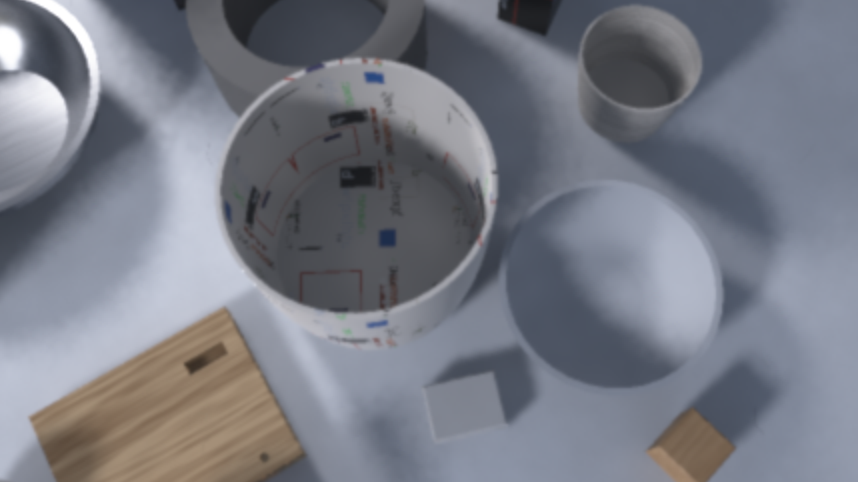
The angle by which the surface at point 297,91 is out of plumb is 1°.
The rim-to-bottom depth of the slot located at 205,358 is 5 mm.
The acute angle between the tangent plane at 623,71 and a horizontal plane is 2°.
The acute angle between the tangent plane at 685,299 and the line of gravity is 43°.
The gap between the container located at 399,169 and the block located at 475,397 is 20 mm.
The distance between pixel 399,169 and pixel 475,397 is 114 mm.
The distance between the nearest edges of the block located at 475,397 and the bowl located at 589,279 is 17 mm.
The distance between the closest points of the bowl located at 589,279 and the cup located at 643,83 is 29 mm.
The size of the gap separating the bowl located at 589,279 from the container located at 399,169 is 8 mm.
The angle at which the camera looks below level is 71°.
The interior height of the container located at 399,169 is 80 mm.
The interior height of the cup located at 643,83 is 39 mm.
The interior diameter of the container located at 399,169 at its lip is 100 mm.
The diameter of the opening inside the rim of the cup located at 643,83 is 53 mm.
